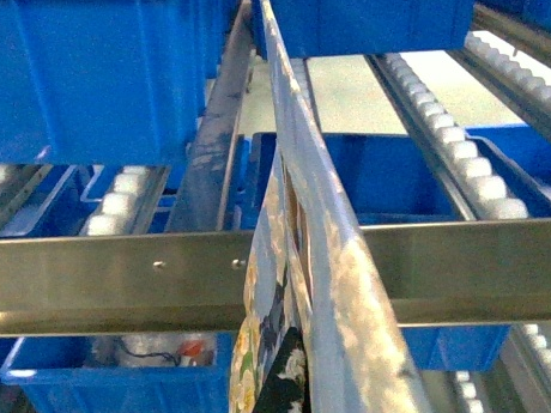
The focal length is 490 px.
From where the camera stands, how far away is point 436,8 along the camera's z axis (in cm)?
73.6

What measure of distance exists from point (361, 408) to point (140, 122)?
0.410m

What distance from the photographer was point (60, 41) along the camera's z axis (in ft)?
1.294

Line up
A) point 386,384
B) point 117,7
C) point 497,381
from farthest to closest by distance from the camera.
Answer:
1. point 497,381
2. point 117,7
3. point 386,384

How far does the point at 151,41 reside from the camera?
0.401 meters

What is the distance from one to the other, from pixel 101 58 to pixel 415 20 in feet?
1.670

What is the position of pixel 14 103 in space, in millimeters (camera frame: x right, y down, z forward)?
(-227, -90, 422)

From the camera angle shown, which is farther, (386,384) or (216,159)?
(216,159)

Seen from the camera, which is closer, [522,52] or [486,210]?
[486,210]

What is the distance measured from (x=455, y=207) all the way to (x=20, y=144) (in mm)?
403

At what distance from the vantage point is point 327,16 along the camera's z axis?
0.720 metres

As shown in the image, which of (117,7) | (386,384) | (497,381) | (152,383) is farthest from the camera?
(497,381)

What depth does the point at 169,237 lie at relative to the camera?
0.335m

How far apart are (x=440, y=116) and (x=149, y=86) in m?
0.320

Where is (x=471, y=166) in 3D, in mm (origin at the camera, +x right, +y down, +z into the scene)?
(176, -35, 448)

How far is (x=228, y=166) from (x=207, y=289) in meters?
0.115

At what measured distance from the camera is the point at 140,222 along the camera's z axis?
42.5 centimetres

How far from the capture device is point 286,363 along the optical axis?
0.084m

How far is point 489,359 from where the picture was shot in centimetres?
85.9

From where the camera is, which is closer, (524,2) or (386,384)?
(386,384)

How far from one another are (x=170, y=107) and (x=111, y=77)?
0.179 feet

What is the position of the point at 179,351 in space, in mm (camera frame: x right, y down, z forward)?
(-182, 275, 899)

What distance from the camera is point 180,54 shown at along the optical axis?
42.6 cm
